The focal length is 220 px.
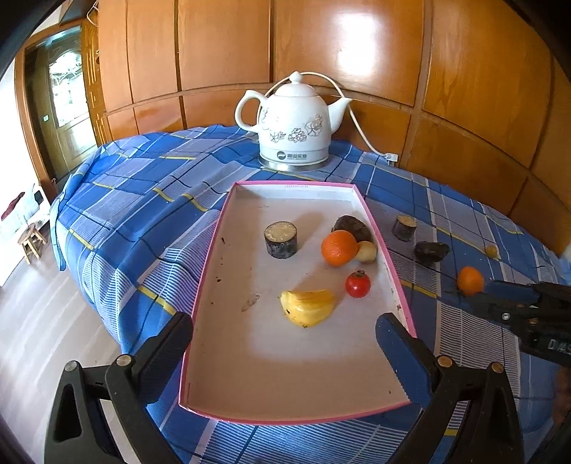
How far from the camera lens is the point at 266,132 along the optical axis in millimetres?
376

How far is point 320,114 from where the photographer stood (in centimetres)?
34.8

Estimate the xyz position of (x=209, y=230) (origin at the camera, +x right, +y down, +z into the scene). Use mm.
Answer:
(-95, -23, 268)

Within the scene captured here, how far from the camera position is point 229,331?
0.615ft

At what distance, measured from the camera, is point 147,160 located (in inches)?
19.83

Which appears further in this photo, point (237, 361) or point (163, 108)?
point (163, 108)

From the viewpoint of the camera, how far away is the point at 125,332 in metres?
0.180

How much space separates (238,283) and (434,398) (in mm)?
204

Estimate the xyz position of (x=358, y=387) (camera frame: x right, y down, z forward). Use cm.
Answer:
(6.3, 11.7, 15.1)

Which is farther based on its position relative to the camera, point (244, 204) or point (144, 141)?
point (144, 141)

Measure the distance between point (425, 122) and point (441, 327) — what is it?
1.536ft

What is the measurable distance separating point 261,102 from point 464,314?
493 millimetres

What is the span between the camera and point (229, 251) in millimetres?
256

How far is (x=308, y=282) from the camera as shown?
0.229 m

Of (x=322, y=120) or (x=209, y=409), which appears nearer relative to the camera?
(x=209, y=409)

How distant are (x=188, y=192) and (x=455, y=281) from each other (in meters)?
0.430

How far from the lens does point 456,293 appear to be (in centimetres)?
22.1
